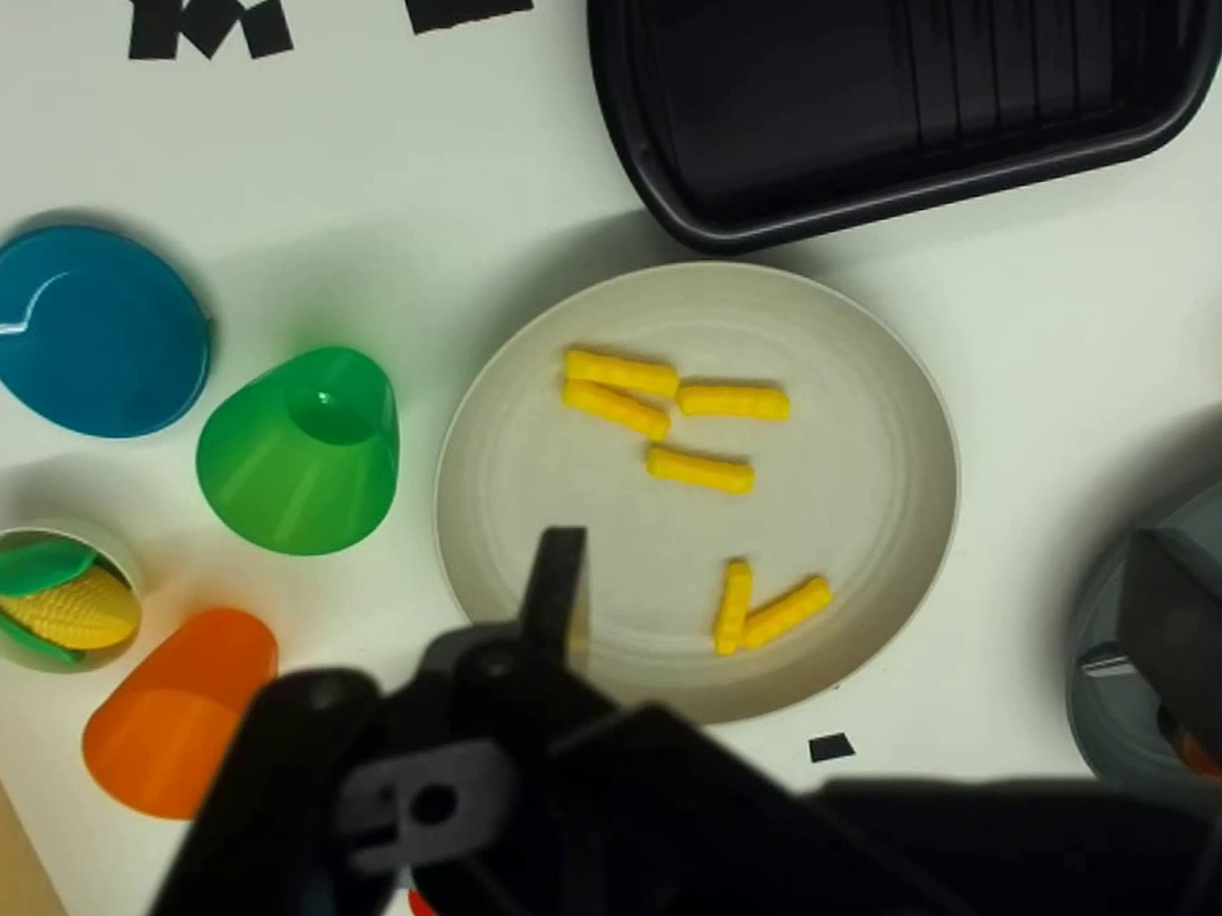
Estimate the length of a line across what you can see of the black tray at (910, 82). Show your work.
True size ≈ 24.7 cm
Opposite edges: (600, 101), (1203, 101)
Size in the image = 1203 - 600 = 603 px
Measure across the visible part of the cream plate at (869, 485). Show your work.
True size ≈ 24.5 cm
Opposite edges: (485, 365), (923, 599)
Size in the image = √((923 - 485)² + (599 - 365)²) = 497 px
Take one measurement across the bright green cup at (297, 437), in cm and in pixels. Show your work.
True size ≈ 8.5 cm
Opposite edges: (297, 356), (297, 555)
Size in the image = 555 - 356 = 199 px
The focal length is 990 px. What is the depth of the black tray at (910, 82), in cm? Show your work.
Distance = focal length · true size / size in the image = 990 · 24.7 / 603 = 40.6 cm
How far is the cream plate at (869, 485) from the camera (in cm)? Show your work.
Distance = focal length · true size / size in the image = 990 · 24.5 / 497 = 48.8 cm
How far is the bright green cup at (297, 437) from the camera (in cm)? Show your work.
Distance = focal length · true size / size in the image = 990 · 8.5 / 199 = 42.3 cm
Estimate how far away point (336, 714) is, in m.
0.104
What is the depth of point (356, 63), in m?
0.398
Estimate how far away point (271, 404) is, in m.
0.417
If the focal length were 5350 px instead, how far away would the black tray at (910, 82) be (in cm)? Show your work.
Distance = focal length · true size / size in the image = 5350 · 24.7 / 603 = 219.1 cm
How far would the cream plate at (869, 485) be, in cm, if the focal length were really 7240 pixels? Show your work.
Distance = focal length · true size / size in the image = 7240 · 24.5 / 497 = 356.9 cm
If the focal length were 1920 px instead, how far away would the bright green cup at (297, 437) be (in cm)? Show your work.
Distance = focal length · true size / size in the image = 1920 · 8.5 / 199 = 82.0 cm
